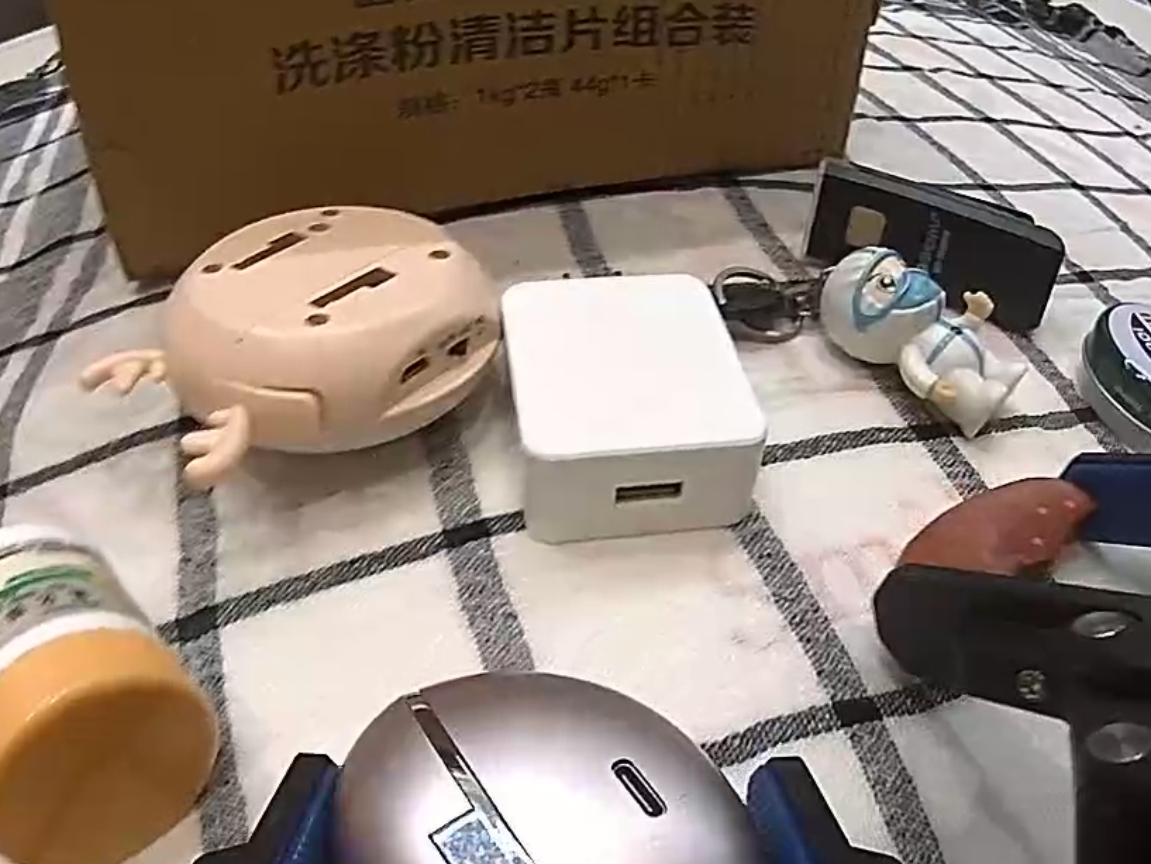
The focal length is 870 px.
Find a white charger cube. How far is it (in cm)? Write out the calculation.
Position in the image: (638, 415)
Endpoints: (516, 415), (751, 391)
Span in pixels = √((751 − 516)² + (415 − 391)²) = 236 px
Real span ≈ 4.4 cm
Depth = focal length × real span / span in pixels = 870 × 4.4 / 236 = 16.2 cm
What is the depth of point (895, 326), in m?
0.178
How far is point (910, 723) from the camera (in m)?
0.136
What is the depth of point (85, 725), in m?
0.100
